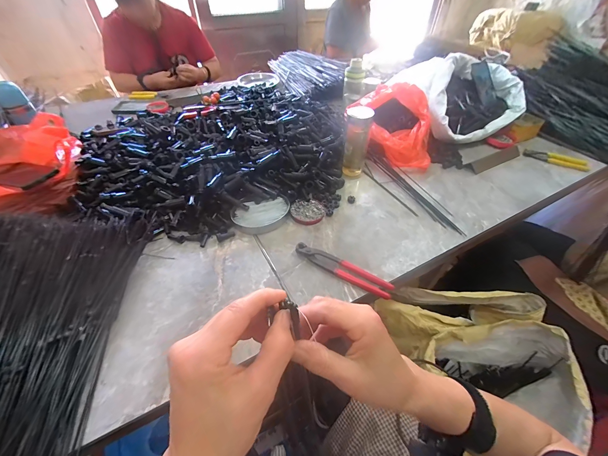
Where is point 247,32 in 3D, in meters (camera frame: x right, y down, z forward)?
(-0.387, -1.330, 1.780)

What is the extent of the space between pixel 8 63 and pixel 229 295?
172.6cm

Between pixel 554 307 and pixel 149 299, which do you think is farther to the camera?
pixel 554 307

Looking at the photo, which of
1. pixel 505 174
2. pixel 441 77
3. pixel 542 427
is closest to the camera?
pixel 542 427

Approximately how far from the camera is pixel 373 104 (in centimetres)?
81.6

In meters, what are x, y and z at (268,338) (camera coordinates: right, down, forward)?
(-0.026, 0.082, 0.194)

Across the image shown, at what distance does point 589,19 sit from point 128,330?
282.0cm

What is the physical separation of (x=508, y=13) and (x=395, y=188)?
1.94m

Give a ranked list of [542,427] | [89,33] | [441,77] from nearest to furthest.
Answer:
[542,427] < [441,77] < [89,33]

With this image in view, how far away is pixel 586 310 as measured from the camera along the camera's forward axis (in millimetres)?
624

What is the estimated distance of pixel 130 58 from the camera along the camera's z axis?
1.16 m

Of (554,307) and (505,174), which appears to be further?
(505,174)

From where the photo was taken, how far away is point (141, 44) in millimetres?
1134

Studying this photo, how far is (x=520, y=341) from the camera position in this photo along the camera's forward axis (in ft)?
2.01

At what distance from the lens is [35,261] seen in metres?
0.42

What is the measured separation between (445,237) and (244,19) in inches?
76.43

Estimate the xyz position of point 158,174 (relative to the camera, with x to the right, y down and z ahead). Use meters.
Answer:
(-0.342, -0.125, 0.616)

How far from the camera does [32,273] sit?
414 mm

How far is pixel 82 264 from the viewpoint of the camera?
0.45 metres

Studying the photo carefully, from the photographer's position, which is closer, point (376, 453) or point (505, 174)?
point (376, 453)

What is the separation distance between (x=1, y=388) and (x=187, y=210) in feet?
1.19

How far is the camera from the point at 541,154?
2.577ft

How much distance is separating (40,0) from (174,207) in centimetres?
146.8
